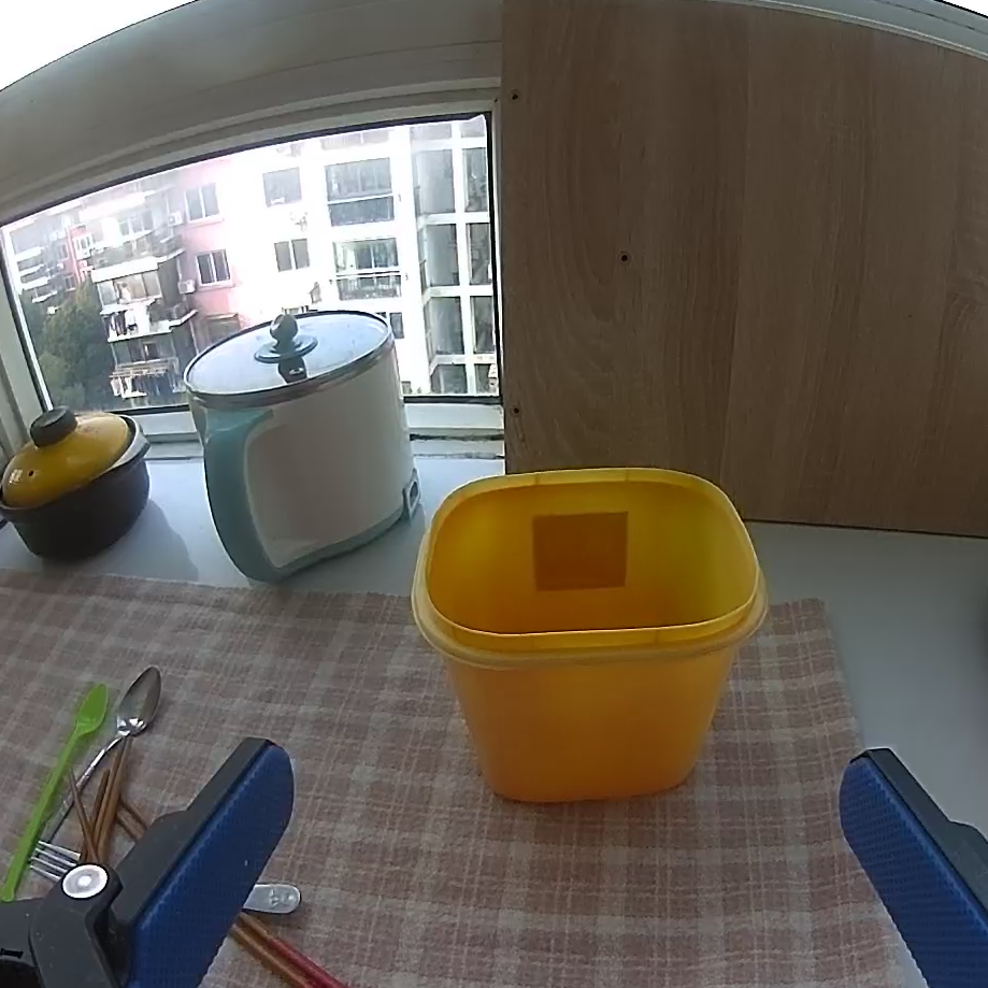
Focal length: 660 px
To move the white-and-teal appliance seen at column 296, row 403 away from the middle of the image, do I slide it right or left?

left

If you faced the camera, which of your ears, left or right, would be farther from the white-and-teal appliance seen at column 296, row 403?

left

